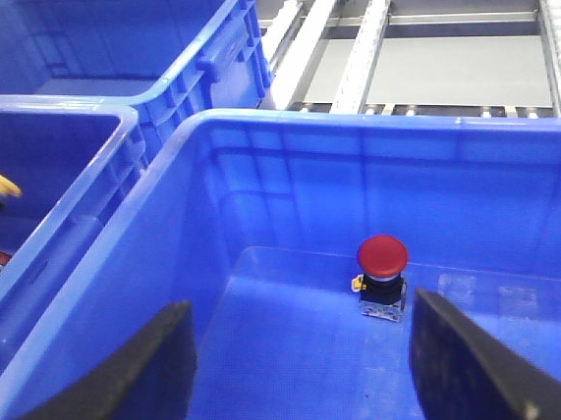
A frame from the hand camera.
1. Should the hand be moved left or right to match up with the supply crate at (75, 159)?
left
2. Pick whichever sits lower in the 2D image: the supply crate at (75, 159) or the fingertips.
the fingertips
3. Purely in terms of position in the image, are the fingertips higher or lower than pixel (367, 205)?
lower
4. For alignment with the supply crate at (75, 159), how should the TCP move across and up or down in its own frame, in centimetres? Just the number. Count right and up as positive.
[-20.4, -5.1]
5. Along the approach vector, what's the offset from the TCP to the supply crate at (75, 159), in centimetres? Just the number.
34.0
